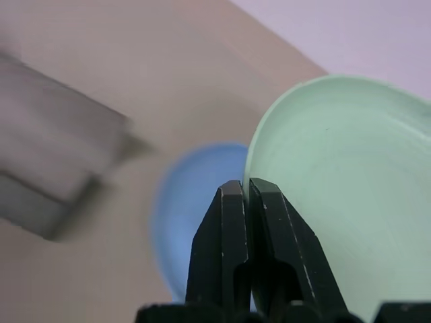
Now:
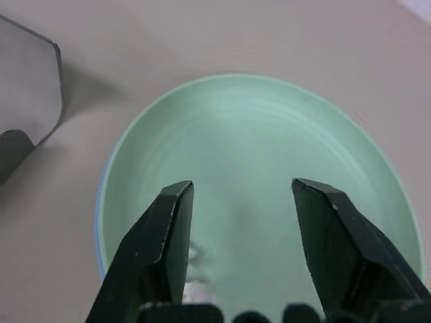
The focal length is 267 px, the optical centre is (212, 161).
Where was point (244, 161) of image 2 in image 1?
hidden
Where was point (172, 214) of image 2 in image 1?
on the gripper
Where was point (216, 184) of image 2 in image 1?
hidden
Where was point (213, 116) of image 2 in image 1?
[212, 162]
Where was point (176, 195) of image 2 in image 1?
on the gripper
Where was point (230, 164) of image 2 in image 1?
hidden
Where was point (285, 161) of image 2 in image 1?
hidden
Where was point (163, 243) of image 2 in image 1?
on the gripper
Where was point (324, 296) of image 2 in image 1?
on the gripper
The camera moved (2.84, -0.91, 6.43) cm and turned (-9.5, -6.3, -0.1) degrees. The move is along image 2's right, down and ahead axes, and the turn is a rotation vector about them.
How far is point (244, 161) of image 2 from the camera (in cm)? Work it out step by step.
In image 1: hidden, so can't triangulate
Depth ≈ 19.3 cm
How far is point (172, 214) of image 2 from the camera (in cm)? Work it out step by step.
In image 1: it moves with the camera, so can't triangulate
Depth ≈ 7.2 cm
